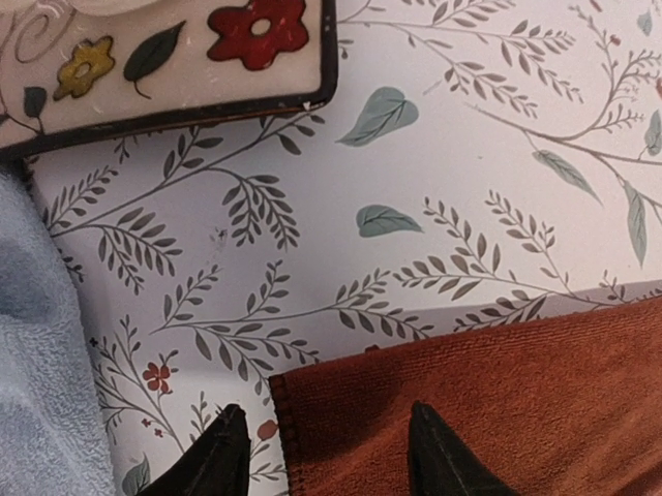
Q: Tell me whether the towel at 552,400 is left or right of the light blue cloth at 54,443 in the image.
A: Right
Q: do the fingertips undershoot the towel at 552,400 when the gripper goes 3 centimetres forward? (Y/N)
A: N
